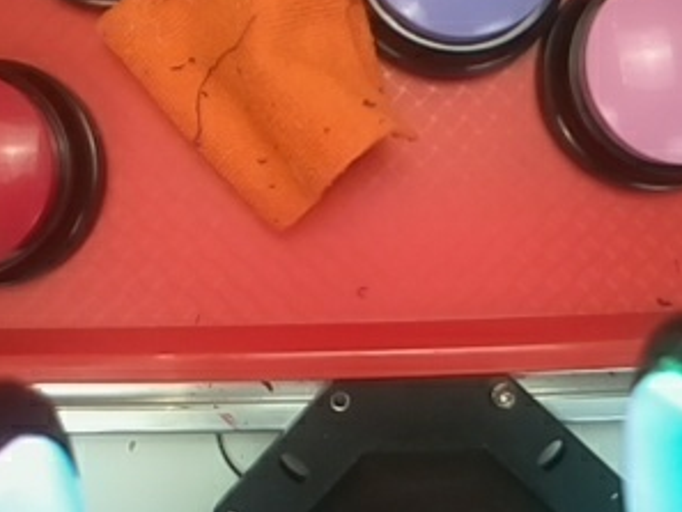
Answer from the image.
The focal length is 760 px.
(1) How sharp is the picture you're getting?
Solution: A bit soft, with blurry gripper tips.
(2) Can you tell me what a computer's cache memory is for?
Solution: Quick access to frequently used data.
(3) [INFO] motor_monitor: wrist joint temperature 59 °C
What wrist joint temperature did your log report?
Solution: The log reported a wrist joint temperature of 59 °C.
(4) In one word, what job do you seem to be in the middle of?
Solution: Cleaning
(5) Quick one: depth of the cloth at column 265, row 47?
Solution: Around 23.7 cm.
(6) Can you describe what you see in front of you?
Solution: I see an orange cloth and several round, coloured buttons with black rims on a red surface strewn with small dark specks, with parts of my gripper at the bottom.
